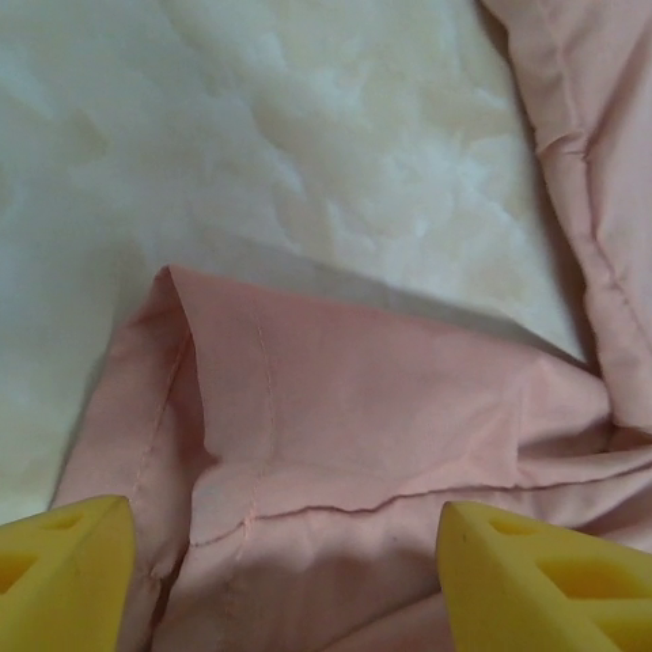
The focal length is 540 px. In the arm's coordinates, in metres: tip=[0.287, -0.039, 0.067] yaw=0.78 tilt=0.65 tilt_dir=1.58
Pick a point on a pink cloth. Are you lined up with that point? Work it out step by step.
Pink cloth: pixel (288, 440)
Spot straight below the gripper: (190, 457)
Offset right in the picture ≈ 0.021 m
Offset up in the picture ≈ 0.006 m
Picture right, in the arm's axes = (cos(yaw), sin(yaw)) = (cos(0.78), sin(0.78)) = (0.711, 0.703)
Picture up, in the arm's axes = (-sin(yaw), cos(yaw)) = (-0.703, 0.711)
Move = offset right · picture right + offset up · picture up = 0.021 · (0.711, 0.703) + 0.006 · (-0.703, 0.711) = (0.011, 0.019) m
New position = tip + move = (0.287, -0.039) + (0.011, 0.019) = (0.298, -0.020) m
Distance to move = √(0.011² + 0.019²) = 0.022 m
Lined up (within 0.02 m)? 0.022 ≥ 0.02, so no
